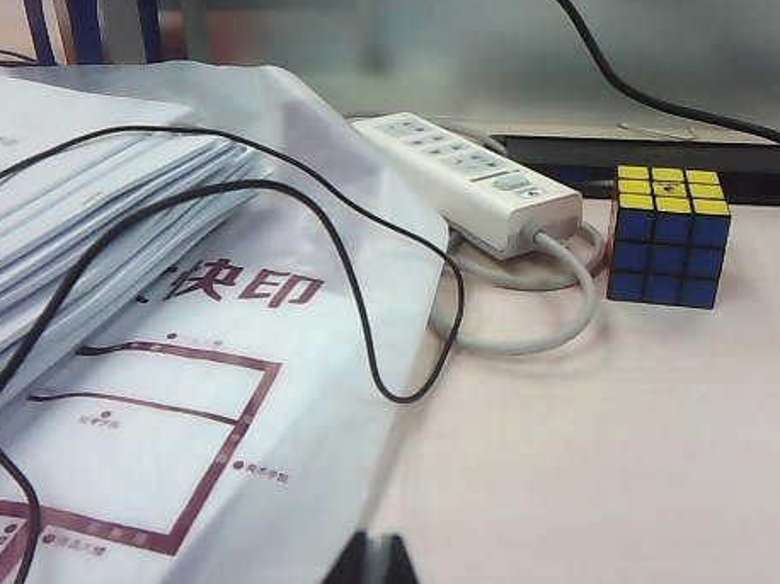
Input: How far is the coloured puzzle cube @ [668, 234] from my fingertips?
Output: 33.6cm
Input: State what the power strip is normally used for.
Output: It is used to plug several electrical devices into one power supply.
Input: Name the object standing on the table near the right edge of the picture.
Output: It is a puzzle cube with yellow and blue faces showing.
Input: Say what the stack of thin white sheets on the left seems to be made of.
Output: Paper
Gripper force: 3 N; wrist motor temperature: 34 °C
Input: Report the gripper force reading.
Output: 3 N
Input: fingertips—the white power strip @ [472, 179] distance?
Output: 38.1cm
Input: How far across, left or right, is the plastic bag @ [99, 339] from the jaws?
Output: left by 14.8cm
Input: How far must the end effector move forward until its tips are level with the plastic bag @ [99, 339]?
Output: 21.1cm
